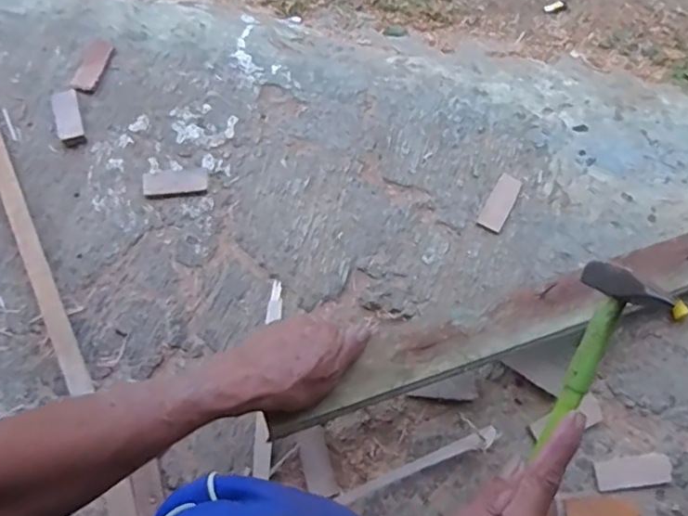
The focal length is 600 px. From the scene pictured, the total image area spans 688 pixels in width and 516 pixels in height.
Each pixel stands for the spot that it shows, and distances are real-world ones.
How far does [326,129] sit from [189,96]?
0.602 feet

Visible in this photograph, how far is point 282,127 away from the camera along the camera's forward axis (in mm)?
769

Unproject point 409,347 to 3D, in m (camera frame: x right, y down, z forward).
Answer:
(0.064, 0.086, 0.567)

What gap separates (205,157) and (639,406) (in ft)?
1.926

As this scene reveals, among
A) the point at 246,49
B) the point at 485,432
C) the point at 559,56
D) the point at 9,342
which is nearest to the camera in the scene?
the point at 485,432

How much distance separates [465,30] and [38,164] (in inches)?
25.35

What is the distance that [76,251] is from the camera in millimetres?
712

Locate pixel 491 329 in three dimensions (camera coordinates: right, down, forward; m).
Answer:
(0.148, 0.072, 0.589)

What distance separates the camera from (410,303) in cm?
68.9

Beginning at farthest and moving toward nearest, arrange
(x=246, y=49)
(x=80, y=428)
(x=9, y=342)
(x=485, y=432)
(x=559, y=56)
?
(x=559, y=56), (x=246, y=49), (x=9, y=342), (x=485, y=432), (x=80, y=428)

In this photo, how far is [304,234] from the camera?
0.717 metres

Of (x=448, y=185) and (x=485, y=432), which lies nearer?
(x=485, y=432)

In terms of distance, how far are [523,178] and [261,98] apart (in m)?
0.349

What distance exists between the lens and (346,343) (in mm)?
538

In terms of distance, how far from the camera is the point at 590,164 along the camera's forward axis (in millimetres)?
737

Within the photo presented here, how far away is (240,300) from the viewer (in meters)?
0.696

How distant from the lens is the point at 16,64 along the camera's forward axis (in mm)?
800

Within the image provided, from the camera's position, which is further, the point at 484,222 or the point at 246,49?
the point at 246,49

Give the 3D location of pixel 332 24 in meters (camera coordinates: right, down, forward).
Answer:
(-0.015, -0.354, 0.924)

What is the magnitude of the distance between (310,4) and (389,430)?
0.672m

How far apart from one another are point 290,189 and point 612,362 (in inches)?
16.83

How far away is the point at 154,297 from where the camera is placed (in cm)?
69.8

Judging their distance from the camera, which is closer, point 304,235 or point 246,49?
point 304,235
